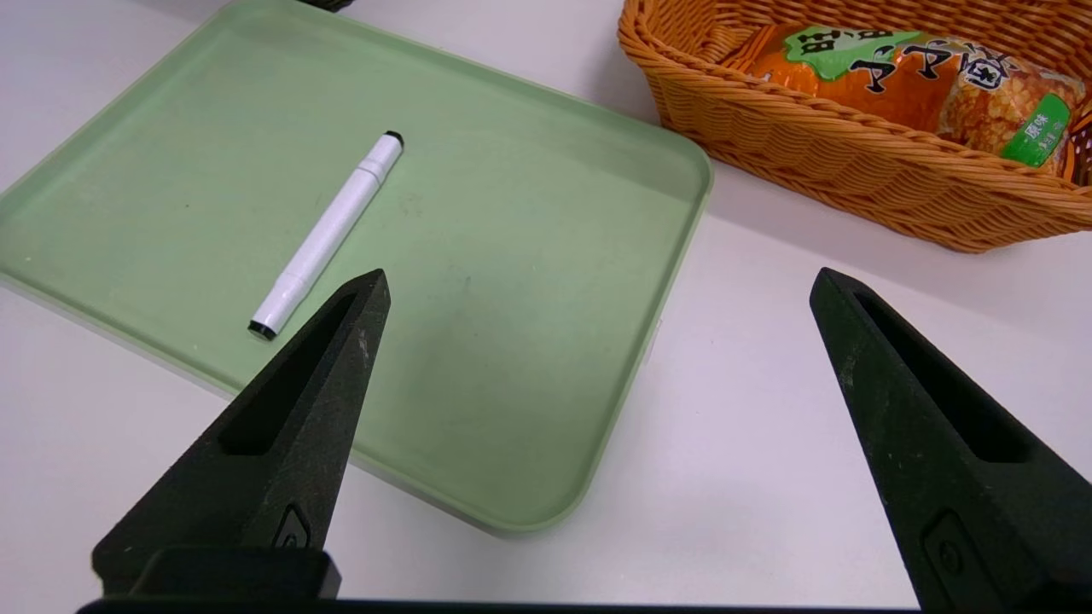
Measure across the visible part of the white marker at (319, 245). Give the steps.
True span ≈ 15.0 cm
Endpoints: (257, 335), (398, 134)
Span in the image = √((398 − 257)² + (335 − 134)²) = 246 px
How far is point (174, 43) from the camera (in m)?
0.409
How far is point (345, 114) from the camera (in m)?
0.378
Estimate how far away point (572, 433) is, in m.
0.284
